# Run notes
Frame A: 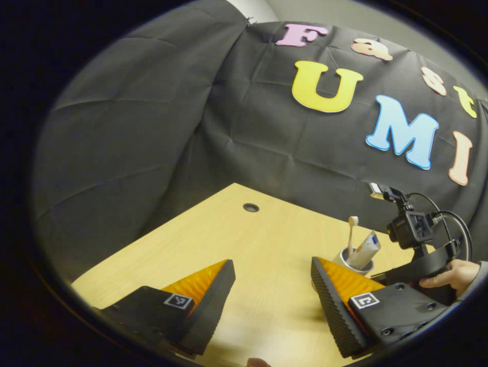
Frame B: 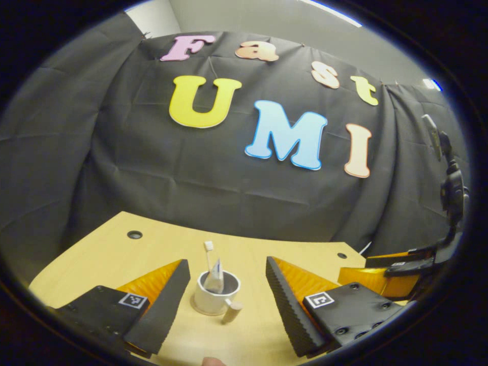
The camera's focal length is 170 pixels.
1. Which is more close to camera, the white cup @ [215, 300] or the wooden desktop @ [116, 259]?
The white cup, I think.
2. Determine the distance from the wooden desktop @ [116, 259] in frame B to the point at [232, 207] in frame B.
It comes to 58.3 centimetres.
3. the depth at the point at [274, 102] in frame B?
I'd say 75.7 centimetres.
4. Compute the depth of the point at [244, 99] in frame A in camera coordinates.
The camera is 81.4 centimetres from the point at [244, 99] in frame A.
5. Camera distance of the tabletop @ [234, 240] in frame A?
Depth: 42.5 centimetres.
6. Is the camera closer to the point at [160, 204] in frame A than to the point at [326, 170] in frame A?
No.
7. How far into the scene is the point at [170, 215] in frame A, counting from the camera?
I'd say 104.6 centimetres.
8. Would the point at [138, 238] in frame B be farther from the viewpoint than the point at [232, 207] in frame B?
No.
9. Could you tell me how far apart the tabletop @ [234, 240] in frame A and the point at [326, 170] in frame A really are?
57.0 centimetres
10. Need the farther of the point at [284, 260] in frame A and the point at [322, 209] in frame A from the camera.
The point at [322, 209] in frame A is the more distant one.
